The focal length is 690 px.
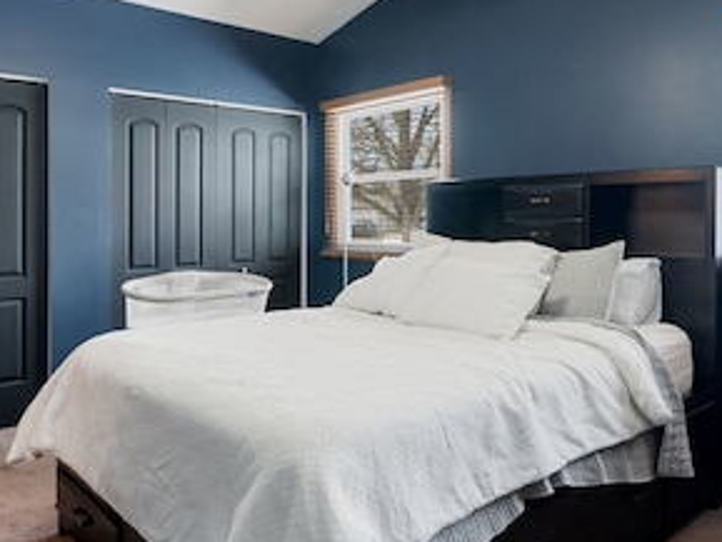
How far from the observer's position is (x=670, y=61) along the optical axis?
305cm

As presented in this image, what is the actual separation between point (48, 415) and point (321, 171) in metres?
3.02

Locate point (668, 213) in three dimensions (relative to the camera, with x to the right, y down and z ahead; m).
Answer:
(1.37, -0.26, 3.01)

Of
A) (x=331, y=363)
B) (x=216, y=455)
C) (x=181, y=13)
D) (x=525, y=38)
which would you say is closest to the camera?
(x=216, y=455)

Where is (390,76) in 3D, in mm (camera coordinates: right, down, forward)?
(201, -1302, 4454)

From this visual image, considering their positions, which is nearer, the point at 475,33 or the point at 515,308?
the point at 515,308

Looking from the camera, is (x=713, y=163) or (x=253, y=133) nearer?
(x=713, y=163)

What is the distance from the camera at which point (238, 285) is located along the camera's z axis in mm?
4435

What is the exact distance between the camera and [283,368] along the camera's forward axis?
2.06m

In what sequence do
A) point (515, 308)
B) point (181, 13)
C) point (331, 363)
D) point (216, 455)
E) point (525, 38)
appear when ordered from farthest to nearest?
point (181, 13) → point (525, 38) → point (515, 308) → point (331, 363) → point (216, 455)

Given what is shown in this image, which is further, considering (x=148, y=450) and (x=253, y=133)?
(x=253, y=133)

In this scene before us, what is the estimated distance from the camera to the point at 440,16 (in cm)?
409

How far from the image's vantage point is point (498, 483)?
69.0 inches

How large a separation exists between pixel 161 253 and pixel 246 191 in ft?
2.44

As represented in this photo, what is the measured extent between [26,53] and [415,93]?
228 cm

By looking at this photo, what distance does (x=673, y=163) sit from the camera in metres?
3.08

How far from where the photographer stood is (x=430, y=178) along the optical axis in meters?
4.34

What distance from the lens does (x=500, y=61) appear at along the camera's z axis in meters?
3.76

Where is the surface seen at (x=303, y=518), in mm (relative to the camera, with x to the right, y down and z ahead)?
(-110, 474, 1373)

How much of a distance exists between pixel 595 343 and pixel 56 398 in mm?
1871

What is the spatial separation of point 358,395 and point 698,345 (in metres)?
1.75

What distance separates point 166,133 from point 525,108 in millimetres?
2252

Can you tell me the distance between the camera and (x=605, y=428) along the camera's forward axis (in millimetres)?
2128
